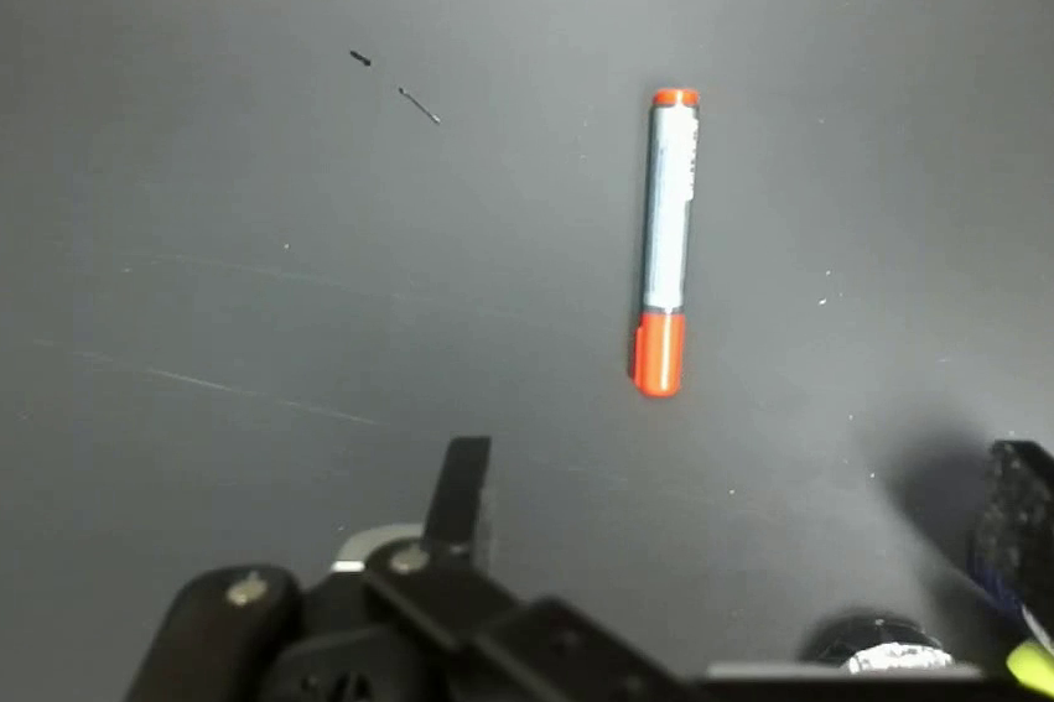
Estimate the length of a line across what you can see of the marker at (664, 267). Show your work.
Physical size ≈ 13.2 cm
Edges: (655, 395), (677, 89)
Size in pixels = √((677 - 655)² + (395 - 89)²) = 307 px
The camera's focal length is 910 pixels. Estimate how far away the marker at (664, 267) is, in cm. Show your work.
Distance from the camera = focal length × physical size / size in pixels = 910 × 13.2 / 307 = 39.1 cm
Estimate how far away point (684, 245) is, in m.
0.40
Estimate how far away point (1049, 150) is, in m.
0.40
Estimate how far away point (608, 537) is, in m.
0.43
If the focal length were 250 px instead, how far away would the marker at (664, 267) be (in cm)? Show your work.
Distance from the camera = focal length × physical size / size in pixels = 250 × 13.2 / 307 = 10.7 cm
